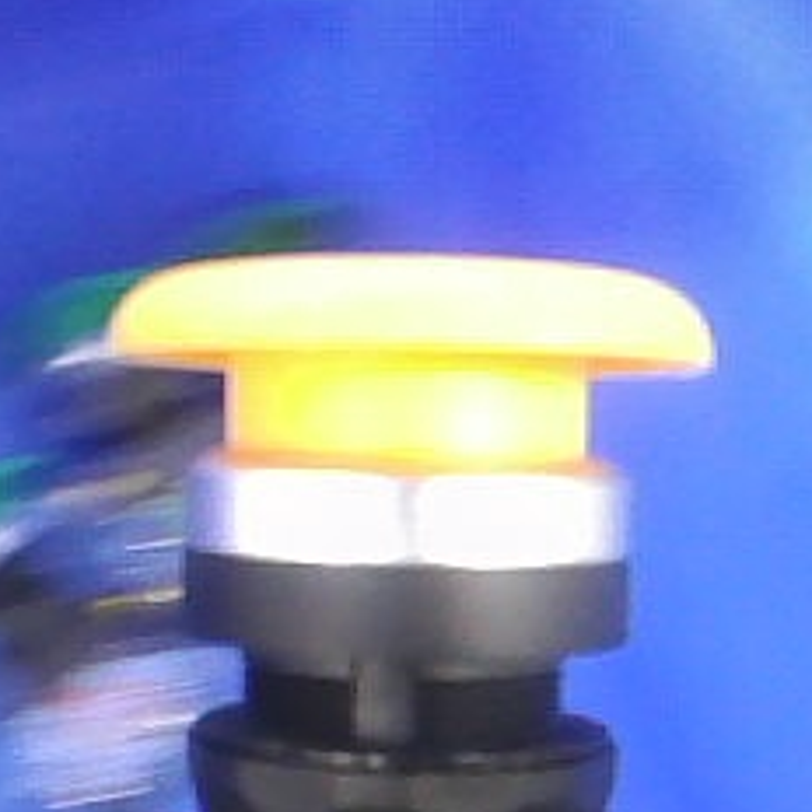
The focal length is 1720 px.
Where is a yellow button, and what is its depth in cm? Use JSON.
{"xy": [372, 362], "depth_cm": 10.7}
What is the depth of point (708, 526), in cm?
29.9
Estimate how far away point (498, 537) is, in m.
0.105
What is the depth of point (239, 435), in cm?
11.4
